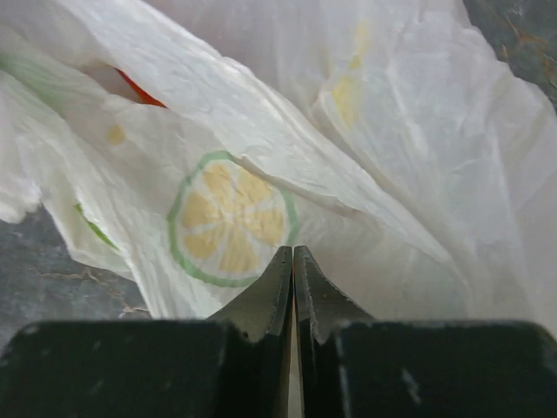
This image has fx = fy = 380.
the spot at column 525, row 252 distance from viewpoint = 176 mm
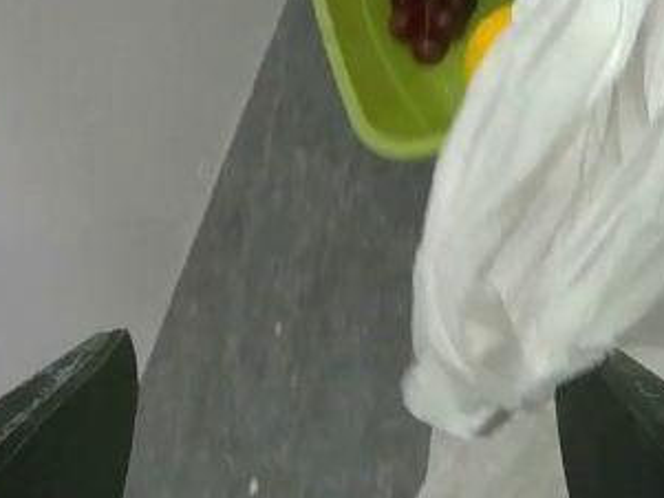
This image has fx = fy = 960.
the spot at column 252, row 322 distance from viewpoint = 621 mm
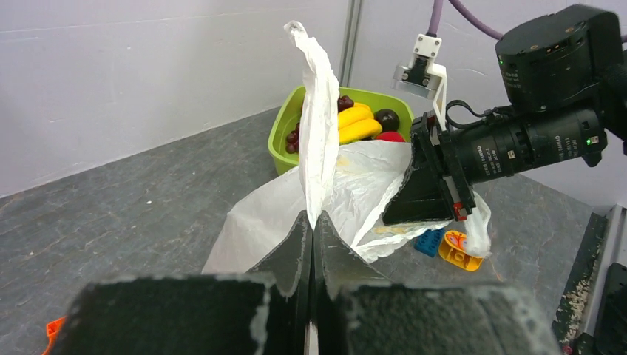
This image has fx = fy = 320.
the spot at column 375, row 32 distance from viewpoint = 867 mm
